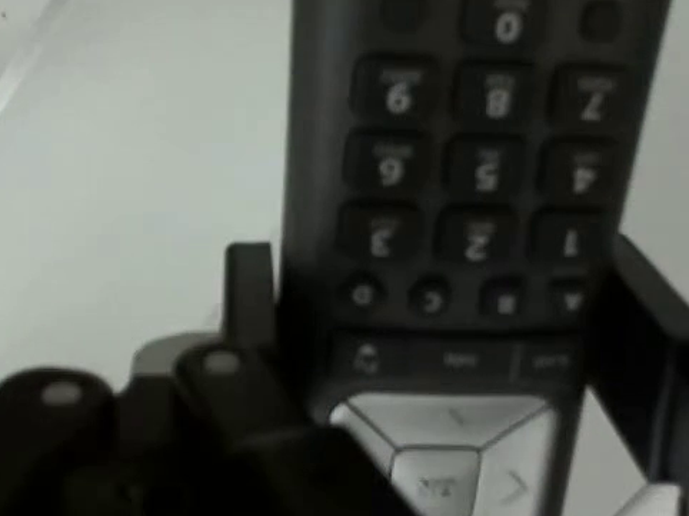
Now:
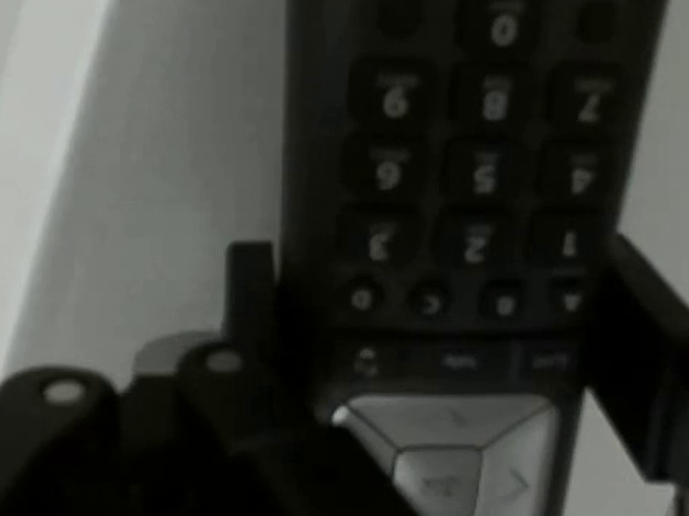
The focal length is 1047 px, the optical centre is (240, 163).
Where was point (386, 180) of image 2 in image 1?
moved
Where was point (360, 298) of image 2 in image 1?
moved
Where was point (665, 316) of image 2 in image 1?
on the gripper
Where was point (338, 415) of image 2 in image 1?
moved
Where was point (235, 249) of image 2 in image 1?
on the gripper
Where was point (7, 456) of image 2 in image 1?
on the gripper
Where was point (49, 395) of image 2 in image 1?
on the gripper
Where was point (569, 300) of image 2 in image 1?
on the gripper
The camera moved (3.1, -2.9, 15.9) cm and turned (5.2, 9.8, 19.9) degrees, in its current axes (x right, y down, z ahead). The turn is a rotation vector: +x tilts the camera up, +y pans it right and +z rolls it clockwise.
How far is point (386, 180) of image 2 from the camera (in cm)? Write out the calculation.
Match in image 1: it moved, so can't triangulate
Depth: about 13.1 cm
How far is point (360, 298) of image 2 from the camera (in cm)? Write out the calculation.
Match in image 1: it moved, so can't triangulate
Depth: about 13.6 cm
